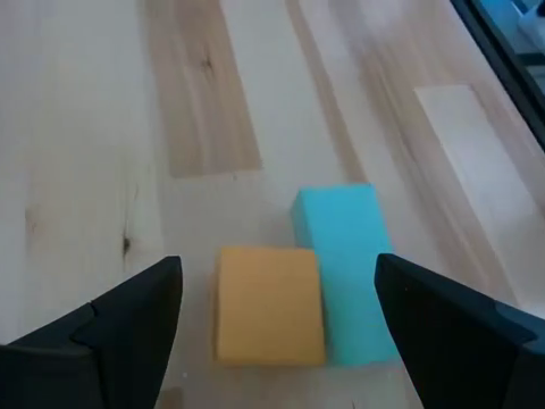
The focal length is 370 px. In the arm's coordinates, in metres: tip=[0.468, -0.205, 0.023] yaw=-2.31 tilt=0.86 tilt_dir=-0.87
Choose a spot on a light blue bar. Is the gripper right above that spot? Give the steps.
Light blue bar: at (343, 273)
Going straight down, the gripper lands at: (279, 272)
Error right in the image ≈ 0.022 m
Error up in the image ≈ 0.003 m
Image right, in the arm's axes = (cos(yaw), sin(yaw)) = (cos(-2.31), sin(-2.31)) = (-0.674, -0.739)
Image up, in the arm's axes = (-sin(yaw), cos(yaw)) = (0.739, -0.674)
Move = error right × image right + error up × image up = 0.022 × (-0.674, -0.739) + 0.003 × (0.739, -0.674) = (-0.013, -0.018) m
Target = tip + move = (0.468, -0.205) + (-0.013, -0.018) = (0.455, -0.223) m
Length of the move = √((-0.013)² + (-0.018)²) = 0.022 m
Lined up (within 0.02 m)? 0.022 ≥ 0.02, so no
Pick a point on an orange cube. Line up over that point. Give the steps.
Orange cube: at (268, 306)
Going straight down, the gripper lands at: (279, 272)
Error right in the image ≈ -0.005 m
Error up in the image ≈ -0.012 m
Image right, in the arm's axes = (cos(yaw), sin(yaw)) = (cos(-2.31), sin(-2.31)) = (-0.674, -0.739)
Image up, in the arm's axes = (-sin(yaw), cos(yaw)) = (0.739, -0.674)
Move = error right × image right + error up × image up = -0.005 × (-0.674, -0.739) + (-0.012) × (0.739, -0.674) = (-0.005, 0.012) m
Target = tip + move = (0.468, -0.205) + (-0.005, 0.012) = (0.463, -0.193) m
Length of the move = √((-0.005)² + 0.012²) = 0.013 m
Already lined up (within 0.02 m)? 0.013 < 0.02, so yes
